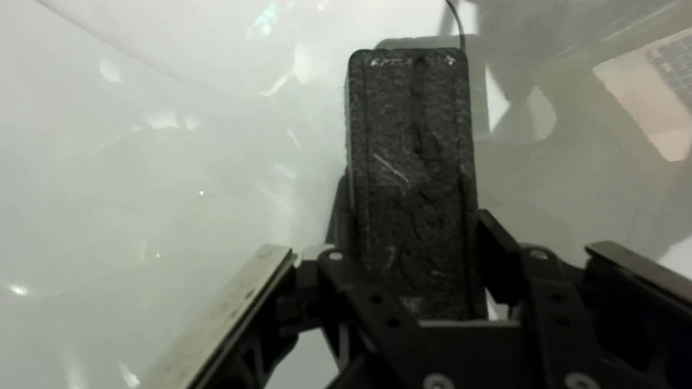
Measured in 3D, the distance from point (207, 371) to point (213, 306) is 2.1 centimetres.
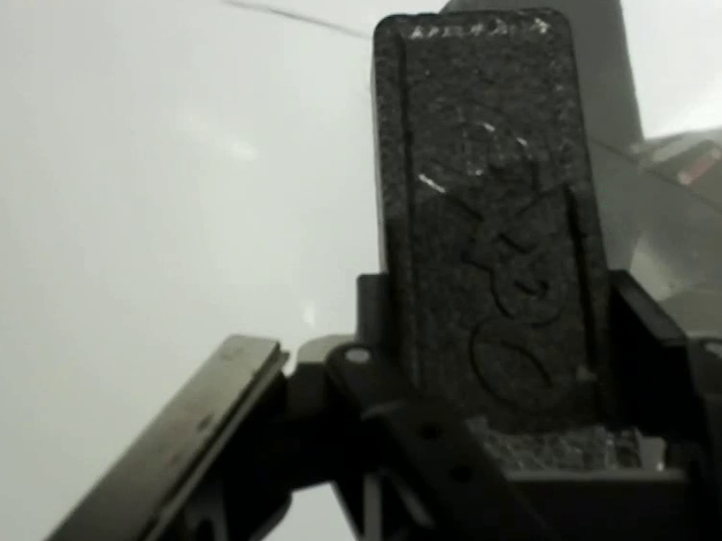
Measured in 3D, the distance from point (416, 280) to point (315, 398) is 4.2 centimetres.
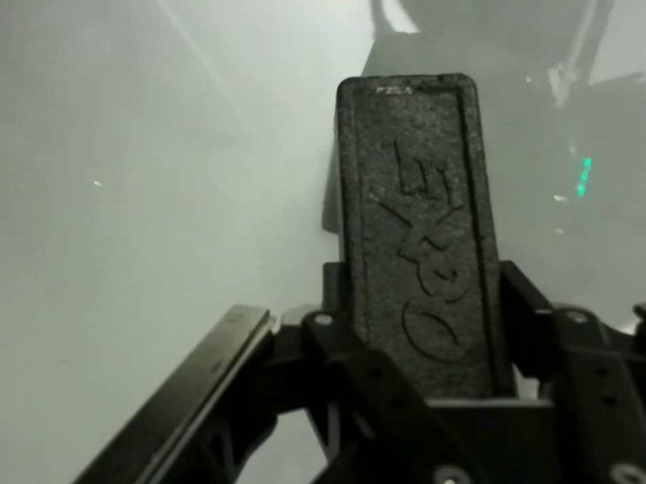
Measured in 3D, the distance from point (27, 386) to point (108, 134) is 17.6 centimetres.
